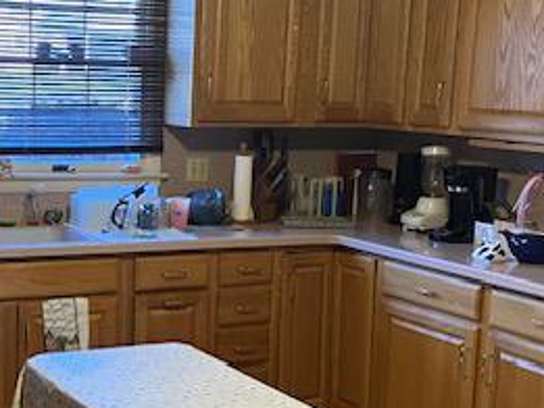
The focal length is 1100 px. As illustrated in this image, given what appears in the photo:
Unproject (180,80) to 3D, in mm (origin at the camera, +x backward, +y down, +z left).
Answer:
(-4788, -534, 398)

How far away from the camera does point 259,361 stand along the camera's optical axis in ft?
15.0

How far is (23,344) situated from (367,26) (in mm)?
2125

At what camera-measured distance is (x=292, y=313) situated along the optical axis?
15.2 ft

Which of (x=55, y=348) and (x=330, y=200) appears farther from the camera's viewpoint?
(x=330, y=200)

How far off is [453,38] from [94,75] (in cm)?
150

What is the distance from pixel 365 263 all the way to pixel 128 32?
1.43m

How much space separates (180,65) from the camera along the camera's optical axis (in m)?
4.79

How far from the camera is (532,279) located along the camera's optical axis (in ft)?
12.3

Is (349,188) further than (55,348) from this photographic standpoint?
Yes

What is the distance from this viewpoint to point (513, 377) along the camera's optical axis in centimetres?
378

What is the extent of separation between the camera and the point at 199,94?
468 cm

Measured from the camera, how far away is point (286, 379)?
15.3ft

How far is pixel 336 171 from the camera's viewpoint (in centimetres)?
534

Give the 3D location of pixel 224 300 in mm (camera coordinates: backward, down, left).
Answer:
(-4463, 393, 194)

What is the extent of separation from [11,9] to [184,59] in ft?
2.49

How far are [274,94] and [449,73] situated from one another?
74 cm

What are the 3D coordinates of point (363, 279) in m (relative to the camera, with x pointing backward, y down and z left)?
(-4.55, 0.31, -0.37)

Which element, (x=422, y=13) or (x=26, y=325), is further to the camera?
(x=422, y=13)

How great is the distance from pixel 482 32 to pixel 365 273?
1046 mm

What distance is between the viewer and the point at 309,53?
4903 mm
